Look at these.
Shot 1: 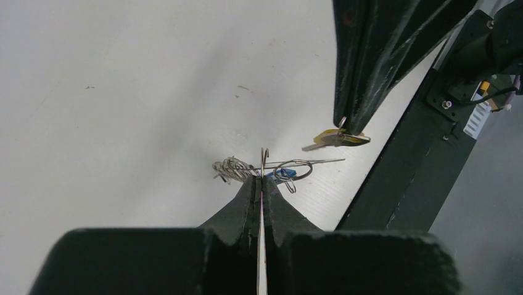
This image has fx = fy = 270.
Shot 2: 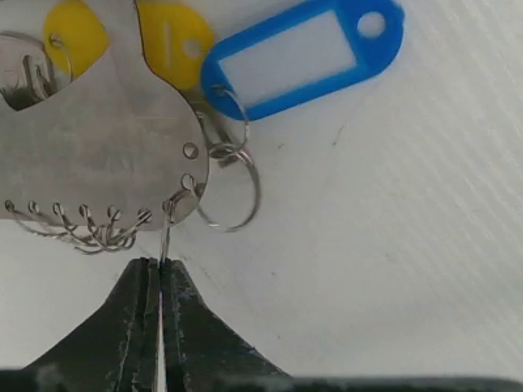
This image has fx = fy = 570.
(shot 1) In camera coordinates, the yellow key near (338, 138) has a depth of 6 inches.
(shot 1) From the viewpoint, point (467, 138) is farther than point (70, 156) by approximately 3 inches.
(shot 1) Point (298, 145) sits 16 inches from the camera.
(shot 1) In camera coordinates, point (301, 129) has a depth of 16 inches.
